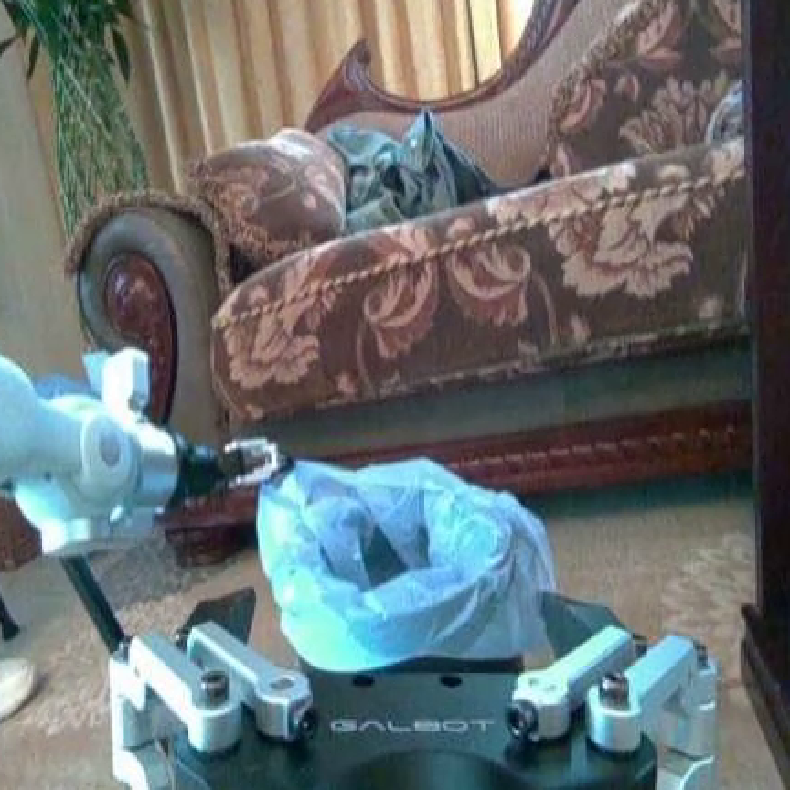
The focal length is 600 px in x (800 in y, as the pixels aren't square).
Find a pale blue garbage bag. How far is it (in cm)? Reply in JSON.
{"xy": [386, 534], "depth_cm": 64.0}
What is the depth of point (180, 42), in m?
2.633
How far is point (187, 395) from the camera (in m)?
1.239
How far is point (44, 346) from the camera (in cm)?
280.0
